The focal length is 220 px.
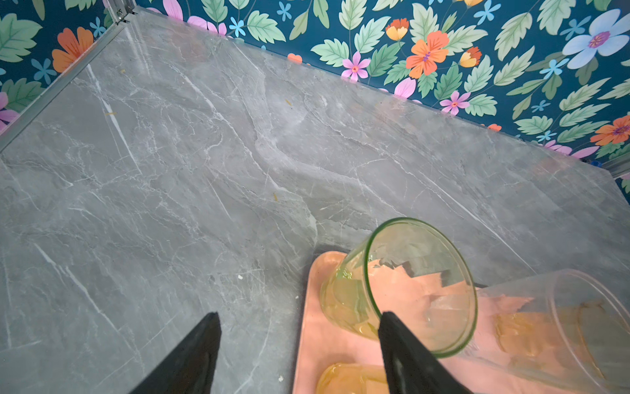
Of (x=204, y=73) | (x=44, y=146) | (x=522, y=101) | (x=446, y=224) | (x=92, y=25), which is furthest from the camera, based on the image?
(x=522, y=101)

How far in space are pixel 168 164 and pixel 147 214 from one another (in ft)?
0.22

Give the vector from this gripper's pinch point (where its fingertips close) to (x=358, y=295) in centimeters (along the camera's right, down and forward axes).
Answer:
(3.9, 0.9, 5.4)

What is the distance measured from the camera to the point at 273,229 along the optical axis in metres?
0.29

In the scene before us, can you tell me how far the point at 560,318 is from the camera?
0.535 feet

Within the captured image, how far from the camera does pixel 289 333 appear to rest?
24.3 centimetres

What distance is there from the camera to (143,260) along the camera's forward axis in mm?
242

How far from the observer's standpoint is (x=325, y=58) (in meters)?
0.47

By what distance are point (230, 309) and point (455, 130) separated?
0.54m

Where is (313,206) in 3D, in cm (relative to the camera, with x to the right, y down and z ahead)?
(1.5, 1.0, 31.8)

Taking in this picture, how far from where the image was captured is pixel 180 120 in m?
0.33

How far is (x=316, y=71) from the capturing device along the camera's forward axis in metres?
0.46

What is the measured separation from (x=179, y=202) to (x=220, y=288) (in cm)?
11.3

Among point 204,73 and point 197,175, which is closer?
point 197,175

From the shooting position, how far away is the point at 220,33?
46.3 cm

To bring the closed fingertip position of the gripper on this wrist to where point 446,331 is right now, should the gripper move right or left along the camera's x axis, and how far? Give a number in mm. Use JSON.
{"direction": "right", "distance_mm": 98}

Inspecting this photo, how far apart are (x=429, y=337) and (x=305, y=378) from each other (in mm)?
140

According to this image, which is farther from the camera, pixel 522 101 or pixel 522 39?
pixel 522 101

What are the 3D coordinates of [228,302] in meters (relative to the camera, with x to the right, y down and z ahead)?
(-0.081, 0.106, 0.243)

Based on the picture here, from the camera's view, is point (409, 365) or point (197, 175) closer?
point (409, 365)

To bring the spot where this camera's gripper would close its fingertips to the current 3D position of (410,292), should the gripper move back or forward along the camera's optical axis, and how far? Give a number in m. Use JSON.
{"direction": "forward", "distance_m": 0.099}

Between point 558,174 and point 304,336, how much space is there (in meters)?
0.66

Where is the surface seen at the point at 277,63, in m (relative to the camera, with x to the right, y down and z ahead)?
(-0.050, -0.252, 0.438)

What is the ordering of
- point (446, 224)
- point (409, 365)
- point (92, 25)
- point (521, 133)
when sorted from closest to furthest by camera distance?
1. point (409, 365)
2. point (446, 224)
3. point (92, 25)
4. point (521, 133)

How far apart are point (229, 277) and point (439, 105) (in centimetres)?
56.8

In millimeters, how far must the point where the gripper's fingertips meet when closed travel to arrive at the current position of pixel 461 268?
133

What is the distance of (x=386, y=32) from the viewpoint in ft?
1.38
